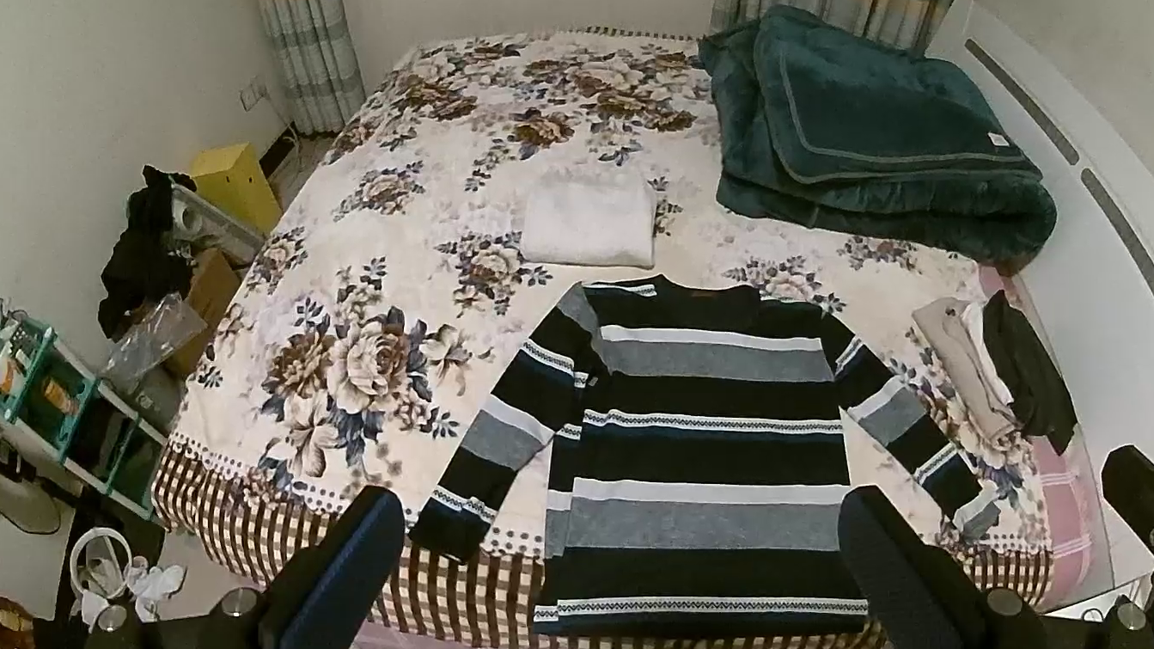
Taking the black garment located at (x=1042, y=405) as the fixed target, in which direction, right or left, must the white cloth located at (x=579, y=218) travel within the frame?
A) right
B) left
A
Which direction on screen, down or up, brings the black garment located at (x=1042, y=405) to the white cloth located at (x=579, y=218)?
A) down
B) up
B
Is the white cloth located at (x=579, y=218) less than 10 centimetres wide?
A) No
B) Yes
A
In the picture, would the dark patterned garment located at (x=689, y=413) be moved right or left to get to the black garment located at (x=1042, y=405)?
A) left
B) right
B
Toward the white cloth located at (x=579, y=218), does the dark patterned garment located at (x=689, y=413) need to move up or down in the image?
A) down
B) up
B
